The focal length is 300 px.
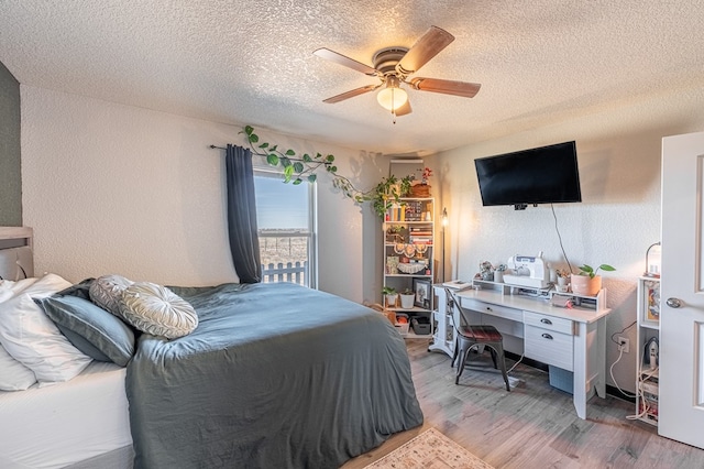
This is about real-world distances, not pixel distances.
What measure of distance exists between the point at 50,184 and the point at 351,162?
2.80 meters

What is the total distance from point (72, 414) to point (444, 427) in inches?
80.0

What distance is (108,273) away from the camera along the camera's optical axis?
247cm

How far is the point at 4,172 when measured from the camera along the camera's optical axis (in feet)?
6.28

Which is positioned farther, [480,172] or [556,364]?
[480,172]

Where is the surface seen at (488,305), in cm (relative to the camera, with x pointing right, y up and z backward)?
(128, -66, -282)

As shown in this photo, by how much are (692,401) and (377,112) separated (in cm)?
290

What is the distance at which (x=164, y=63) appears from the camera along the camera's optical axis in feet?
6.02

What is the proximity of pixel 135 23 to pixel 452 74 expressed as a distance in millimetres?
1773

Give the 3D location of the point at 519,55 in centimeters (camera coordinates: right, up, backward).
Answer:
(97, 103, -174)

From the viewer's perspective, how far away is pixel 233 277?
3.04m

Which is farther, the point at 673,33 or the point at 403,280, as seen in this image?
the point at 403,280

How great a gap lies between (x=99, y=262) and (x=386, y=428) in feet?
8.22

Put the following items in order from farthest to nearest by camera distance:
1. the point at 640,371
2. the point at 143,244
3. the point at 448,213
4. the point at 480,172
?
the point at 448,213
the point at 480,172
the point at 143,244
the point at 640,371

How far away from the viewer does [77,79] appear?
207cm

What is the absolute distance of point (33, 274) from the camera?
7.01ft

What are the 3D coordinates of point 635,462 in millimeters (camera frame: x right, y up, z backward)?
(1649, -1329, -1759)

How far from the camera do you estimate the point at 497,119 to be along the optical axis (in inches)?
109

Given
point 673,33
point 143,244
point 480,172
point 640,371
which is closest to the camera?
point 673,33

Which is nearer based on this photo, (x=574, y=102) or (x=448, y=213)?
(x=574, y=102)

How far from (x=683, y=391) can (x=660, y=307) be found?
0.52m

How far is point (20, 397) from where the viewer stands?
1.10m

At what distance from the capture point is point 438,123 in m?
2.88
